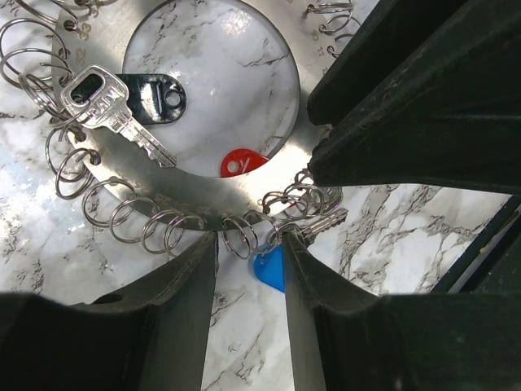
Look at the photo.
- If you slide a sheet of paper up over the printed photo from its bottom edge, which of the blue tag at column 269, row 272 or the red tag at column 241, row 160 gets hidden first?
= the blue tag
- If a line-scan sensor read this frame column by column starting from the right edge, which would it capture first, the red tag at column 241, row 160 or the silver key at column 106, row 109?
= the red tag
- If you convert top-origin pixel y to y-up coordinates using y' = height - y, which has the smaller y', the silver key at column 106, row 109 or the blue tag at column 269, row 272?
= the blue tag
- If this photo were rotated 90 degrees counterclockwise, would the blue tag at column 269, row 272 end up below or above the silver key at column 106, row 109?
= above
